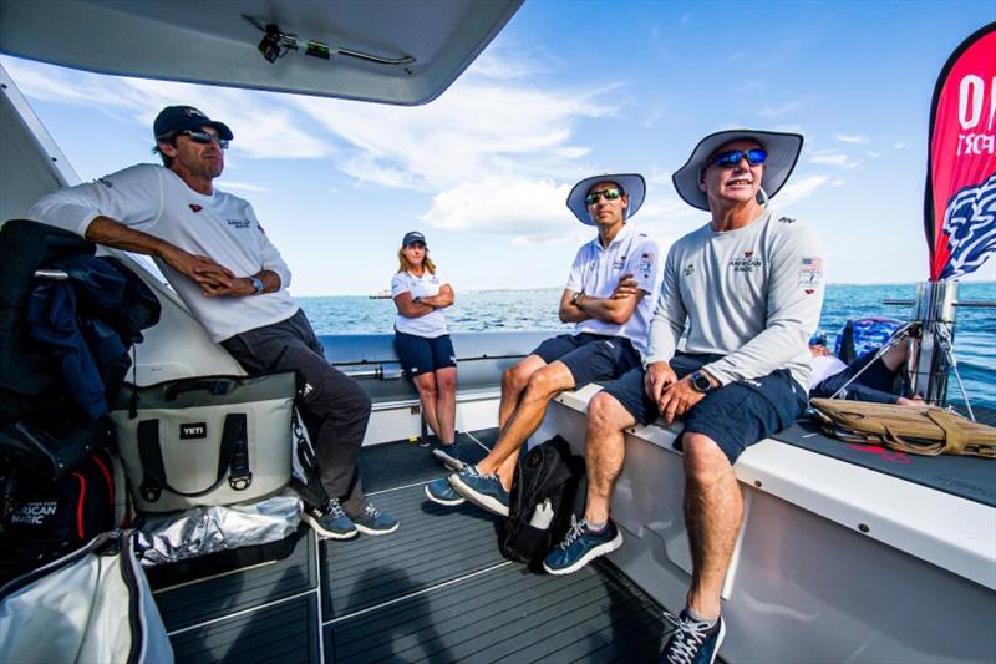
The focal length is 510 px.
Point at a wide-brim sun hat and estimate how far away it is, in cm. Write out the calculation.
Pixel: (772, 165)
Endpoints: (671, 178), (801, 146)
Span in the image = sqrt((801 - 671)**2 + (178 - 146)**2) = 134 px
Actual span ~ 40.2 cm
Distance = focal length * actual span / span in the image = 510 * 40.2 / 134 = 153.0 cm
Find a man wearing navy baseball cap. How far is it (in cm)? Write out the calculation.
Pixel: (230, 293)
Endpoints: (141, 166), (395, 528)
Span in the image = sqrt((395 - 141)**2 + (528 - 166)**2) = 442 px
Actual span ~ 140.2 cm
Distance = focal length * actual span / span in the image = 510 * 140.2 / 442 = 161.8 cm
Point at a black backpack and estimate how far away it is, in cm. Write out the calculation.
Pixel: (538, 488)
Endpoints: (521, 562), (565, 441)
Span in the image = sqrt((565 - 521)**2 + (562 - 441)**2) = 129 px
Actual span ~ 39.1 cm
Distance = focal length * actual span / span in the image = 510 * 39.1 / 129 = 154.6 cm
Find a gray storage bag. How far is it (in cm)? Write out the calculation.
Pixel: (206, 440)
Endpoints: (121, 452), (289, 426)
Span in the image = sqrt((289 - 121)**2 + (452 - 426)**2) = 170 px
Actual span ~ 50.1 cm
Distance = focal length * actual span / span in the image = 510 * 50.1 / 170 = 150.3 cm
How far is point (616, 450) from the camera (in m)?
1.431
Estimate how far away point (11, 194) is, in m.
1.605
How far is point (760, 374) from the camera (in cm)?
132.0
